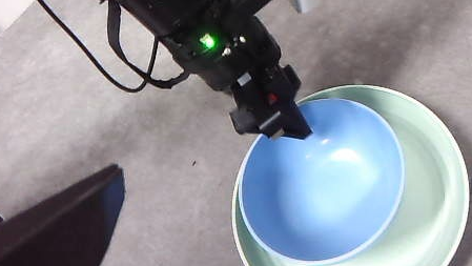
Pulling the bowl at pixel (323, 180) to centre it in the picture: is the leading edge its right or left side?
left
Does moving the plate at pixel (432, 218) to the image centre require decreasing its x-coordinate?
yes
